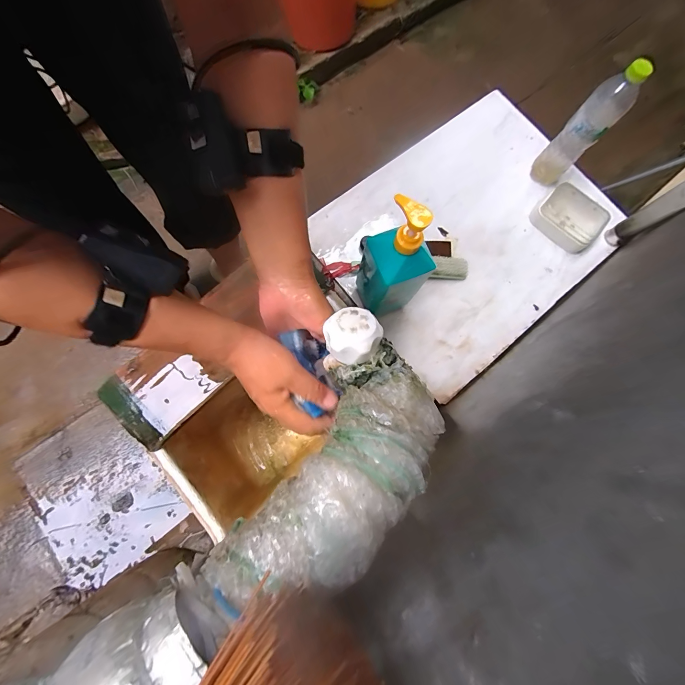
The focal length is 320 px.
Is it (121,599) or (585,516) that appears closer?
(585,516)

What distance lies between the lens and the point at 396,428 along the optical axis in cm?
23.2

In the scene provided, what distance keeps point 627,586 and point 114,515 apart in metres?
1.11

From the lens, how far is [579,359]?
33.1cm

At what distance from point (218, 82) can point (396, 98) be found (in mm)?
1307

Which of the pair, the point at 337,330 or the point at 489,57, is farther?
the point at 489,57

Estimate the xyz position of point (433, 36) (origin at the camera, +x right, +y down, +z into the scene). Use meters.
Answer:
(0.388, -1.309, 1.383)

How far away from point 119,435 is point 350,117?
1327 millimetres

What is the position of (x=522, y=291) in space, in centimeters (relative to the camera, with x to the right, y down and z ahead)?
(36.4, -10.4, 65.6)

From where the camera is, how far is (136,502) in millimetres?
886

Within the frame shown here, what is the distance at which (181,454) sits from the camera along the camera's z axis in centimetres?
56.1

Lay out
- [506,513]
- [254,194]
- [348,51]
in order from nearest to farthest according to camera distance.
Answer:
[506,513] < [254,194] < [348,51]

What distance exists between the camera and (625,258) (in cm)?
67.4

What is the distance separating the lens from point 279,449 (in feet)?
2.45

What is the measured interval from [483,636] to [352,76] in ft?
5.26

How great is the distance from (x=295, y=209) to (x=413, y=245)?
0.547ft

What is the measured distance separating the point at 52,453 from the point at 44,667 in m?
0.61

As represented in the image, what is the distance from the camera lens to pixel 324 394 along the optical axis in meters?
0.35

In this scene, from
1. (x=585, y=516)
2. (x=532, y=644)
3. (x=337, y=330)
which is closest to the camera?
(x=532, y=644)

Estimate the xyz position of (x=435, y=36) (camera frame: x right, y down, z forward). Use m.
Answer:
(0.397, -1.310, 1.385)

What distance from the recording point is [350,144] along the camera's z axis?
122.5 centimetres

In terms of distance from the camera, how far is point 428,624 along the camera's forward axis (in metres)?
0.17

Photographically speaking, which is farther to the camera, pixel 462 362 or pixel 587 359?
pixel 462 362
